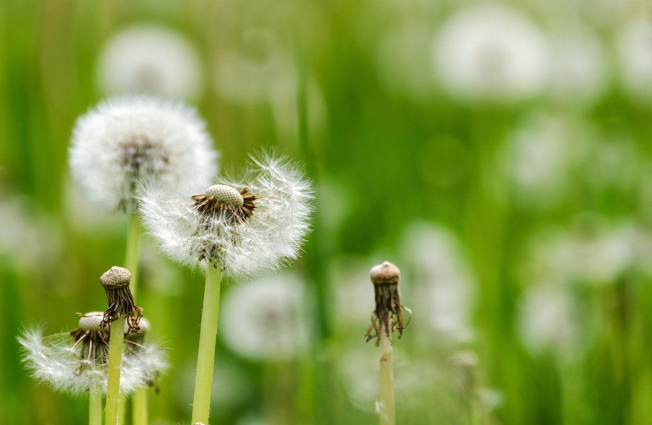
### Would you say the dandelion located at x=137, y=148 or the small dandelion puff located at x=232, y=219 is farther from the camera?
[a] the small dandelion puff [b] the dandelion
b

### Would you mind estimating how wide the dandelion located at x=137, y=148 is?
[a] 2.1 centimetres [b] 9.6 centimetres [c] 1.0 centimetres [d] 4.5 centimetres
d

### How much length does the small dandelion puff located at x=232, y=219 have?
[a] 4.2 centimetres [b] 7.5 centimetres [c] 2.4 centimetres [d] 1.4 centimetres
a

